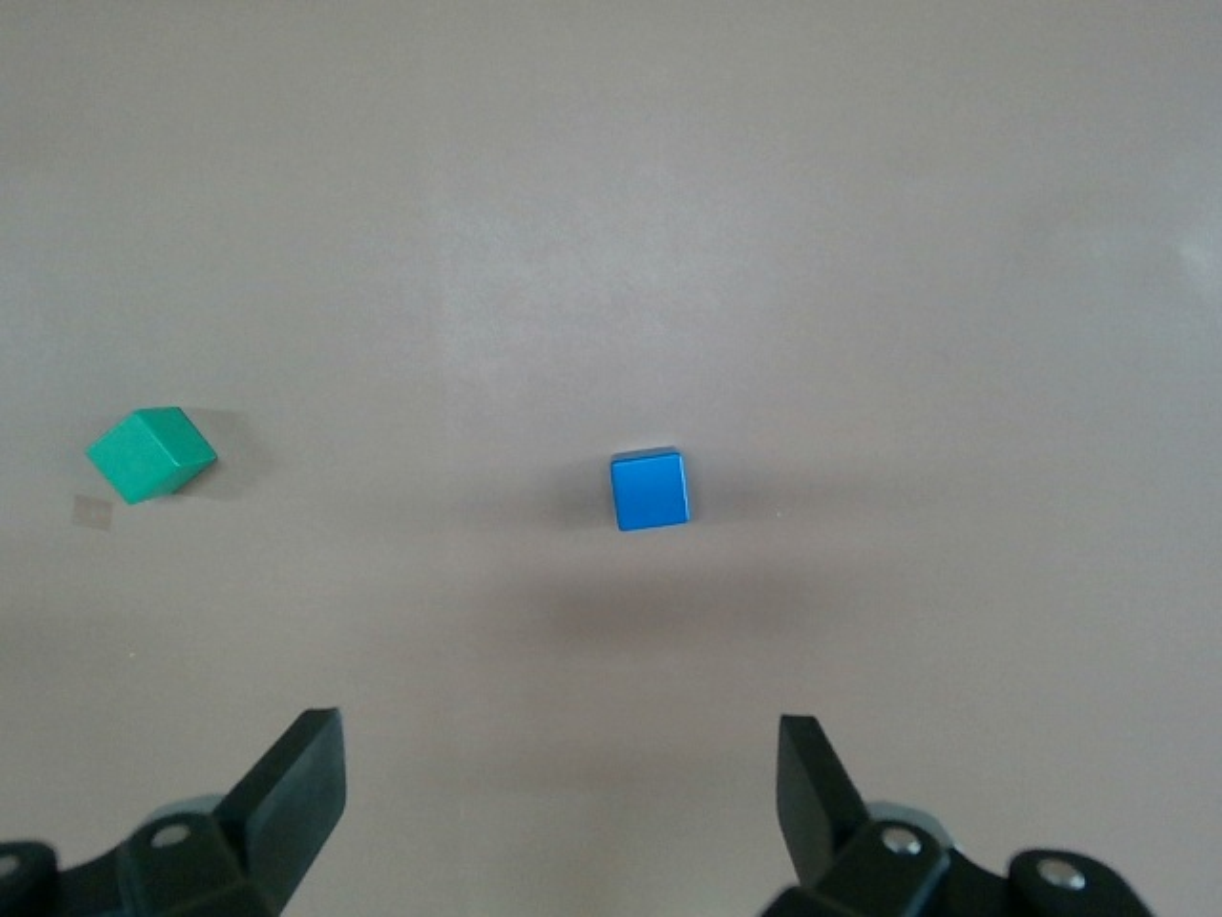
Q: How broad is the blue cube at pixel (650, 491)?
A: ~54 mm
Q: What's the depth to the green cube at pixel (153, 453)?
A: ~505 mm
Q: How far from the camera would you say the blue cube at pixel (650, 491) is?
A: ~510 mm
